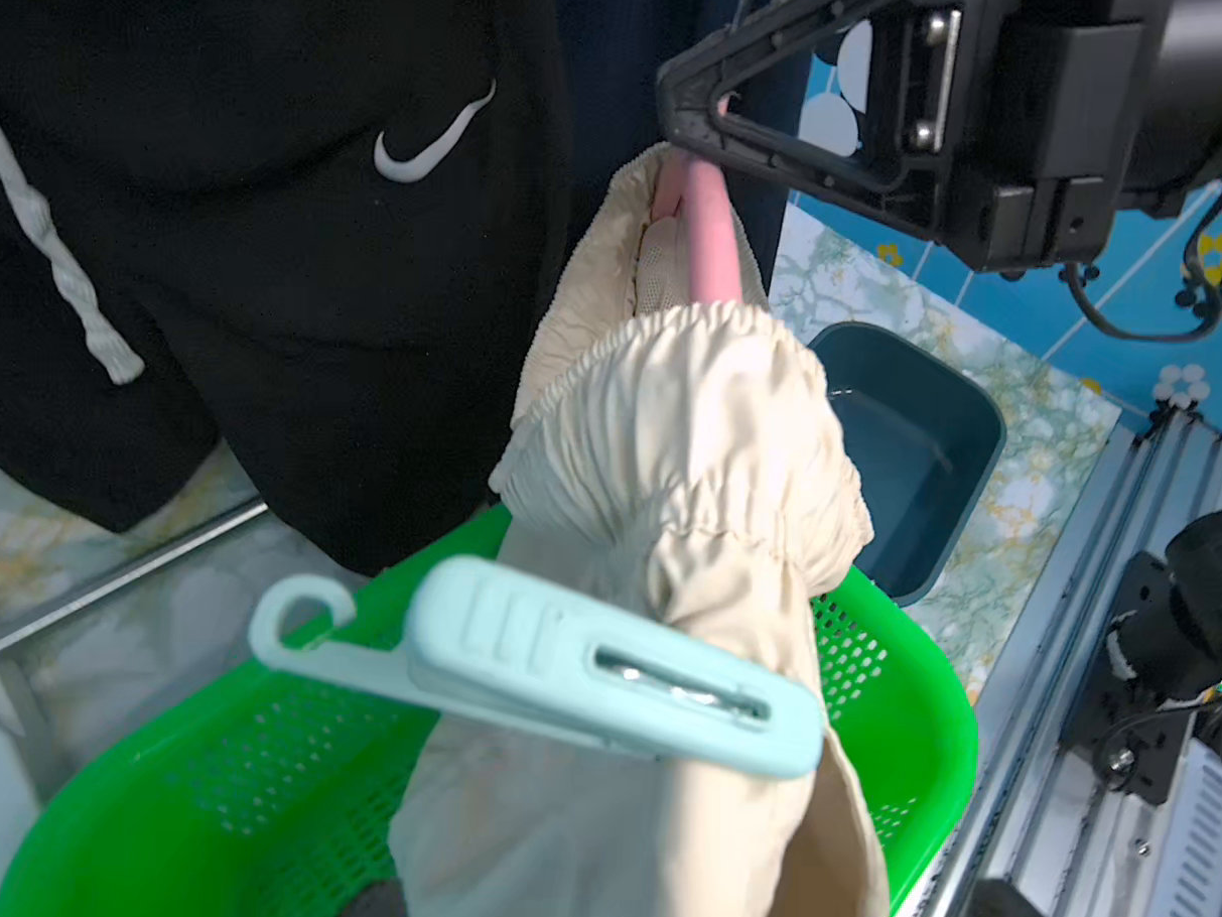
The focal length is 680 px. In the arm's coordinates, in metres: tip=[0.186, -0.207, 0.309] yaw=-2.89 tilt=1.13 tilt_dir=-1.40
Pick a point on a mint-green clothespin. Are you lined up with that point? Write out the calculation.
Mint-green clothespin: at (562, 667)
Going straight down, the gripper lands at: (672, 915)
Gap right in the picture: about -0.018 m
Gap up in the picture: about 0.022 m
Picture right, in the arm's axes = (cos(yaw), sin(yaw)) = (cos(-2.89), sin(-2.89)) = (-0.969, -0.249)
Picture up, in the arm's axes = (-sin(yaw), cos(yaw)) = (0.249, -0.969)
Move = gap right * picture right + gap up * picture up = -0.018 * (-0.969, -0.249) + 0.022 * (0.249, -0.969) = (0.023, -0.017) m
Target = tip + move = (0.186, -0.207) + (0.023, -0.017) = (0.209, -0.224) m
Length of the move = sqrt(0.023^2 + (-0.017)^2) = 0.029 m
Lined up (within 0.02 m)? 0.029 >= 0.02, so no
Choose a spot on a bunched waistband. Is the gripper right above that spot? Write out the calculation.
Bunched waistband: at (678, 467)
Going straight down, the gripper lands at: (672, 915)
Gap right in the picture: about -0.002 m
Gap up in the picture: about 0.057 m
Picture right, in the arm's axes = (cos(yaw), sin(yaw)) = (cos(-2.89), sin(-2.89)) = (-0.969, -0.249)
Picture up, in the arm's axes = (-sin(yaw), cos(yaw)) = (0.249, -0.969)
Move = gap right * picture right + gap up * picture up = -0.002 * (-0.969, -0.249) + 0.057 * (0.249, -0.969) = (0.016, -0.055) m
Target = tip + move = (0.186, -0.207) + (0.016, -0.055) = (0.202, -0.262) m
Length of the move = sqrt(0.016^2 + (-0.055)^2) = 0.057 m
Lined up (within 0.02 m)? 0.057 >= 0.02, so no
